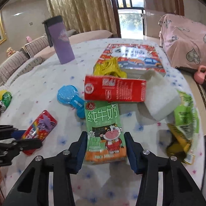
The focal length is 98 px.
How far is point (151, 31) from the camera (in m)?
2.12
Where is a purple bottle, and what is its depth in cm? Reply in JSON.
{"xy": [62, 42], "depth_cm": 25.4}
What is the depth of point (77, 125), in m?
0.15
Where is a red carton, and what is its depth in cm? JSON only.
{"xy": [115, 91], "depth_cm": 11.7}
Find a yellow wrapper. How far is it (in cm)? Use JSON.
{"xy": [108, 68], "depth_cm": 15.7}
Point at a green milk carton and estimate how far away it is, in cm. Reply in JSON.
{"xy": [102, 120], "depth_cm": 11.6}
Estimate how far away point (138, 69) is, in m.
0.18
